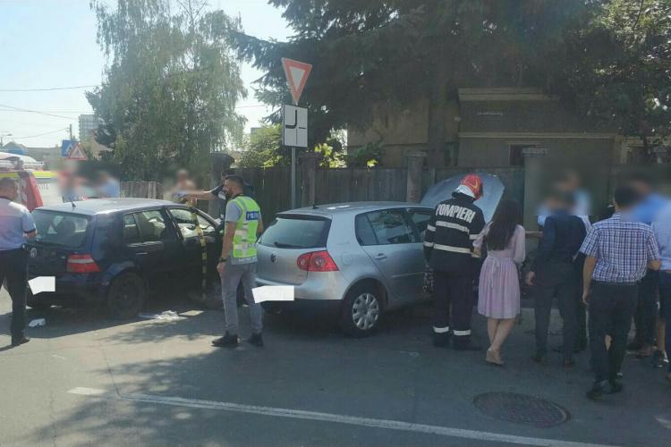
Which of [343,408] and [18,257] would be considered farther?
[18,257]

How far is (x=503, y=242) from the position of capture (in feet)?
18.2

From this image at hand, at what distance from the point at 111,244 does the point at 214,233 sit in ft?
6.25

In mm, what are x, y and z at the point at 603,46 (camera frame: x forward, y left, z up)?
(10656, -5104, 3383)

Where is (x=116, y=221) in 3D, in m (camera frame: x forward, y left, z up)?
(7.32, 2.86, 0.03)

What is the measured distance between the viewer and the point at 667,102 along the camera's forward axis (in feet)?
34.6

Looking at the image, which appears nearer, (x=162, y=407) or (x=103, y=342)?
(x=162, y=407)

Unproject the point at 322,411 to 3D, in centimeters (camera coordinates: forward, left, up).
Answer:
(441, 10, -148)

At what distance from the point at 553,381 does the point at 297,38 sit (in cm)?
784

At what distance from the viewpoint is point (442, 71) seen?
35.0 ft

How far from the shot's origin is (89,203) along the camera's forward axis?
7730 millimetres

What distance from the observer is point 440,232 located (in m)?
6.08

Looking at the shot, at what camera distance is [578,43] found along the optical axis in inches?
419

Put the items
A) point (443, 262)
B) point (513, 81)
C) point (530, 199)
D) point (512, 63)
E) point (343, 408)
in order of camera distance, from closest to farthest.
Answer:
point (343, 408) → point (443, 262) → point (530, 199) → point (512, 63) → point (513, 81)

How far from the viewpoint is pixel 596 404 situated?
4.66 meters

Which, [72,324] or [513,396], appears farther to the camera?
[72,324]

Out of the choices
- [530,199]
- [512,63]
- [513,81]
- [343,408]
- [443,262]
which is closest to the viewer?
[343,408]

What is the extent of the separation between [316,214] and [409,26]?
4.24m

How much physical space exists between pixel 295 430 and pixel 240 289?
416cm

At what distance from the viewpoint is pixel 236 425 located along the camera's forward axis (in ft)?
13.6

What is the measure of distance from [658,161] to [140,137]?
1127 inches

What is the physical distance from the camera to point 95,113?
36062 mm

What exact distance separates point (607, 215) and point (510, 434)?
284 cm
